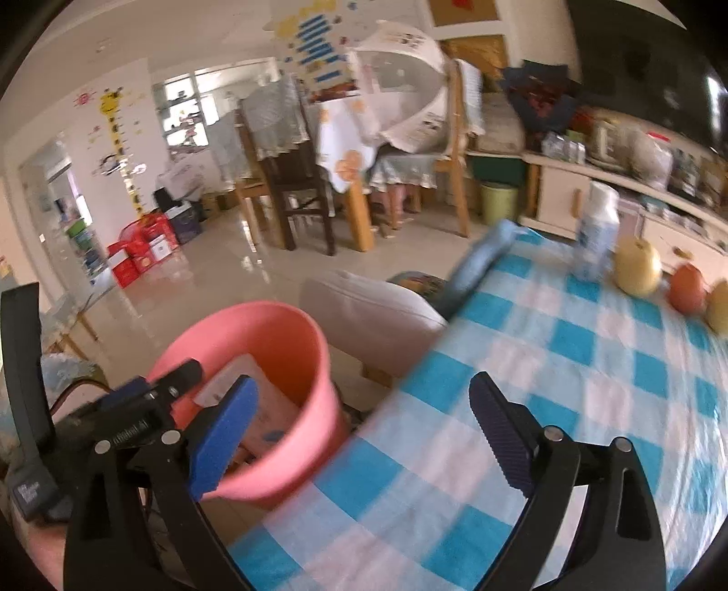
Say the depth of the surface at (532, 356). Reply in plain English.
Approximately 0.24m.
Say the depth of the surface at (226, 239). Reply in plain English.
Approximately 2.19m.
Say the depth of the surface at (200, 211). Reply in plain English.
Approximately 2.77m.
Say the depth of the surface at (356, 264). Reply in plain English.
Approximately 1.37m.
Say the depth of the surface at (412, 513). Reply in plain English.
Approximately 0.16m.
